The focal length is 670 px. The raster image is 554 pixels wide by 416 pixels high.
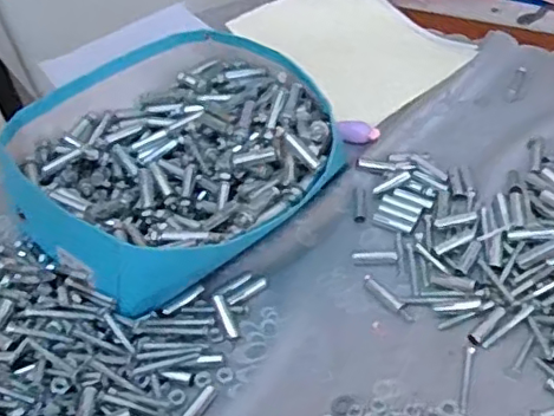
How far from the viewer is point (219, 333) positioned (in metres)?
0.54

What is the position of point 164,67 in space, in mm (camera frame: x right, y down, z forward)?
(-121, -151, 725)

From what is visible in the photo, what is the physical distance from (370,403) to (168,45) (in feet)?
1.45

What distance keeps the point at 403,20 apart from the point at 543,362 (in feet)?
1.69

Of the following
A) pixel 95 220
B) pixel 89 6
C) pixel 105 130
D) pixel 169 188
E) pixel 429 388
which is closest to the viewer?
pixel 429 388

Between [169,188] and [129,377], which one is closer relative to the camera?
[129,377]

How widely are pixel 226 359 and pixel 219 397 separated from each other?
0.105 feet

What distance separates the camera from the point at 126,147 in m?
0.69

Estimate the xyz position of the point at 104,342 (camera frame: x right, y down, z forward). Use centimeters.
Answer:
(-13.5, 10.5, 52.5)

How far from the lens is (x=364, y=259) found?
1.923 feet

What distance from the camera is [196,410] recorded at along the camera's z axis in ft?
1.64

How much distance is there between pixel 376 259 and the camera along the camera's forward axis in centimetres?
58.5

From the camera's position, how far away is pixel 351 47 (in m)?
0.84

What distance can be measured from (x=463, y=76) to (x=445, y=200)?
0.673 feet

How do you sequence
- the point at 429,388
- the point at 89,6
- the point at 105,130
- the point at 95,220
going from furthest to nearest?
the point at 89,6 > the point at 105,130 > the point at 95,220 > the point at 429,388

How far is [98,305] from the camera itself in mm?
542

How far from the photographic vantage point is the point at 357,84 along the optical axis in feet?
2.66

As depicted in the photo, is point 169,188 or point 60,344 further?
point 169,188

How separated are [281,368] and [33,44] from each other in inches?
40.03

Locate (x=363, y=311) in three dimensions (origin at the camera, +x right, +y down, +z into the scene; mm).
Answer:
(72, 87, 554)

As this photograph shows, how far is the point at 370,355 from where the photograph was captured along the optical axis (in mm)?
523

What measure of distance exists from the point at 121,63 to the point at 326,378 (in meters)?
0.41

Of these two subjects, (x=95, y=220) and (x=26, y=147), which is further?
(x=26, y=147)
